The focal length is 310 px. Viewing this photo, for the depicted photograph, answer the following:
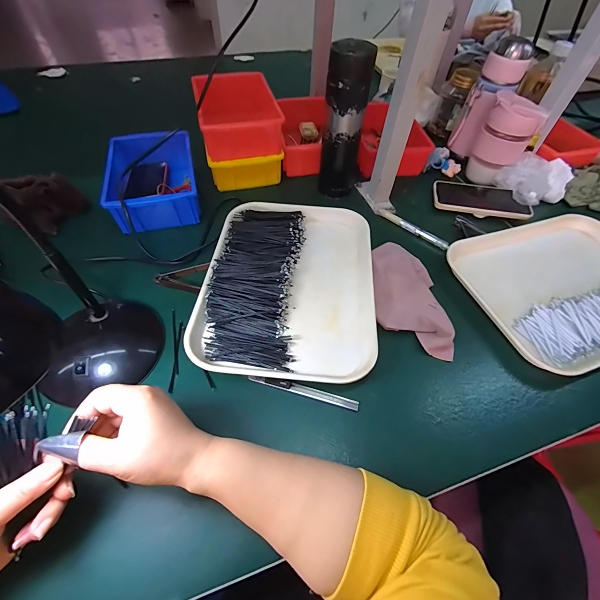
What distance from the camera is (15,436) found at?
23.2cm

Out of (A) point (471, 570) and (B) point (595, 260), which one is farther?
(B) point (595, 260)

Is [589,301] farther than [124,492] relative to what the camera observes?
Yes

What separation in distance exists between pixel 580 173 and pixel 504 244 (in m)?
0.299

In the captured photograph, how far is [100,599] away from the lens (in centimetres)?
24.9

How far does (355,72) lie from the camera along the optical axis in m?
0.408

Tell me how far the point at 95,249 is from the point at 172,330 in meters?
0.201

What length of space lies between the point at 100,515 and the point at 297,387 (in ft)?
0.706

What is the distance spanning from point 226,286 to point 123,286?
0.498 ft

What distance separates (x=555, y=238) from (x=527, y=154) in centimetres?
17.2

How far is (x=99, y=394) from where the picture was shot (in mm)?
252

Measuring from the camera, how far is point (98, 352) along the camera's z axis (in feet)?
1.191

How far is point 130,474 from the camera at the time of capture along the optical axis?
8.71 inches

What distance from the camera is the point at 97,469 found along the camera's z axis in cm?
21.8

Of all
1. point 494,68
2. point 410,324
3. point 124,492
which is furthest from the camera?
point 494,68

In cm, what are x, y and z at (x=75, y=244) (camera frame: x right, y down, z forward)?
(-34.2, -8.5, 46.8)

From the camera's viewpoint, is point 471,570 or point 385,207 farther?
point 385,207

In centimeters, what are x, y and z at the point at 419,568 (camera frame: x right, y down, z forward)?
(8.0, 17.9, 20.5)

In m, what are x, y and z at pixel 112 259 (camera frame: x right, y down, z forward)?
(-0.281, -0.061, 0.461)

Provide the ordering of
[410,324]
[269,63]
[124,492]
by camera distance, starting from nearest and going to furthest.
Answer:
1. [124,492]
2. [410,324]
3. [269,63]

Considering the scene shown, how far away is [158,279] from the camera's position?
0.430 meters

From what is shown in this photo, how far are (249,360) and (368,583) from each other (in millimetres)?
226

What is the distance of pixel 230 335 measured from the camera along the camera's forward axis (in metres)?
0.383
